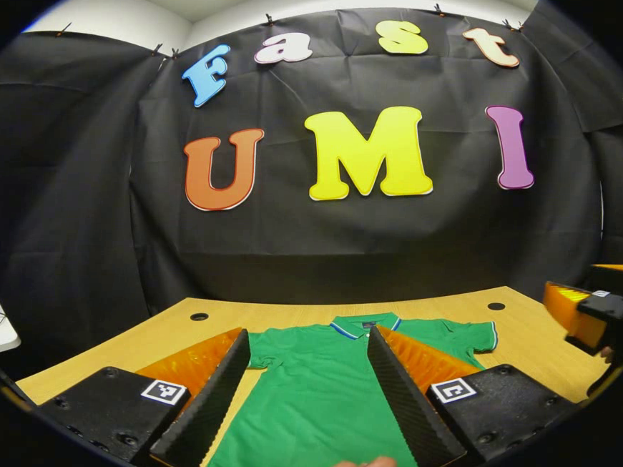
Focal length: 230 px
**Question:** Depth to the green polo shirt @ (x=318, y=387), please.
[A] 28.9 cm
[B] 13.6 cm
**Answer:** A

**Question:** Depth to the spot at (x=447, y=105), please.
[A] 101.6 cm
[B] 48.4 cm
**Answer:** B

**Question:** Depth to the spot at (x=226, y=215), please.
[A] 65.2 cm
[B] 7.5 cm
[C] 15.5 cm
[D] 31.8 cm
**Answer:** A

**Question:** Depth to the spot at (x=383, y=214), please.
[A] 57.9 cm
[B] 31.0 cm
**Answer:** A

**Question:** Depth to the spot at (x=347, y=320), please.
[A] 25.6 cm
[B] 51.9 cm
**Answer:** B

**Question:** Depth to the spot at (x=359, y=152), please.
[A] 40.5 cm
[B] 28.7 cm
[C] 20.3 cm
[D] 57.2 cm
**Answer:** D

